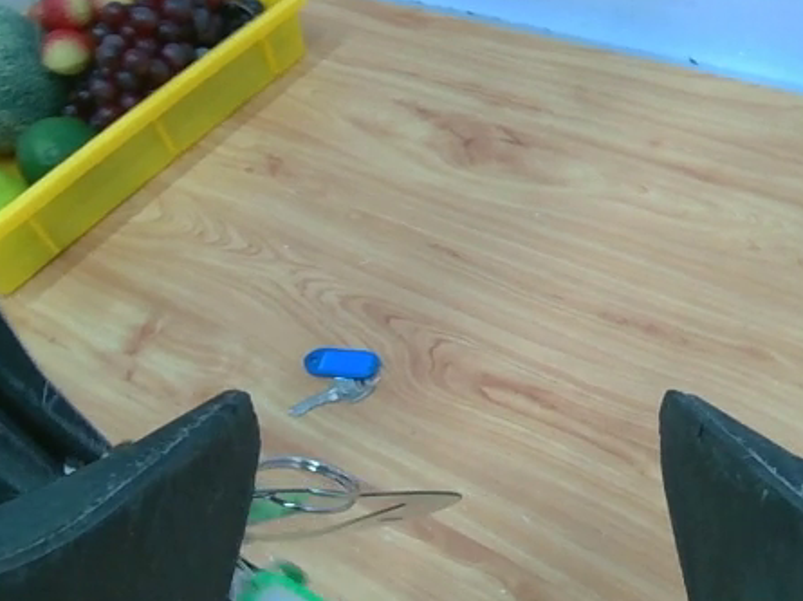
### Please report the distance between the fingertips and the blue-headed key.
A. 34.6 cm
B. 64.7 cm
A

